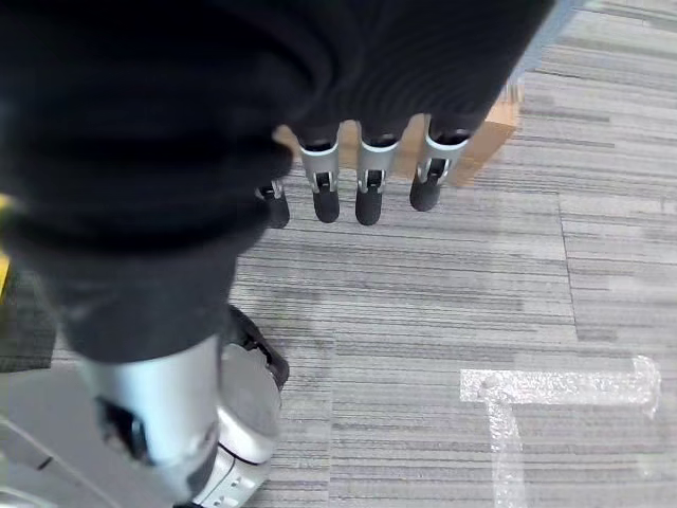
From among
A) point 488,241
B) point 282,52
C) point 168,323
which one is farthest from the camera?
point 488,241

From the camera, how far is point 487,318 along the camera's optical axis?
0.60 m

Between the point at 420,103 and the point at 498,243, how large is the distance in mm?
632

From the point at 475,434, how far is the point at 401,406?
13.2cm

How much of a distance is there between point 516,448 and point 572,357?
0.630 feet

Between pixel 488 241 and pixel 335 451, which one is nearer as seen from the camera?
pixel 335 451

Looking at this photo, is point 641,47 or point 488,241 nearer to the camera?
point 488,241

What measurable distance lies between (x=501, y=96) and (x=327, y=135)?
497 mm

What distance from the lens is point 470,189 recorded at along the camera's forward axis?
65.4 cm

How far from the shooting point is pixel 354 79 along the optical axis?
0.07 m

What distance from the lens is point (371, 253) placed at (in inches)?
23.97

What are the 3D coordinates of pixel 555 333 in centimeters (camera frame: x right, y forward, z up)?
(42.4, 60.4, -11.2)

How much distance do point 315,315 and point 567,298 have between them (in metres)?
0.47

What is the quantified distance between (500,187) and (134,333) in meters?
0.73

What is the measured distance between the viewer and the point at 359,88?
72 millimetres

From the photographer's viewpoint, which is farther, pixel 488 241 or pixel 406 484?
pixel 488 241

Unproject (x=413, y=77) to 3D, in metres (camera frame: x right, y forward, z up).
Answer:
(0.020, 0.072, 0.042)

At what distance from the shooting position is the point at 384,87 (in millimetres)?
74

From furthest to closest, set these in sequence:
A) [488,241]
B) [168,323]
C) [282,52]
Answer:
1. [488,241]
2. [168,323]
3. [282,52]

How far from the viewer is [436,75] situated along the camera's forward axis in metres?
0.07

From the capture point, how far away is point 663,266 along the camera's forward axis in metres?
0.64

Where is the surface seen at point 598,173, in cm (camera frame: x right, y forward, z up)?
(56.4, 67.7, 20.1)

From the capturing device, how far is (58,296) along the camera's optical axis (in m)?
0.06
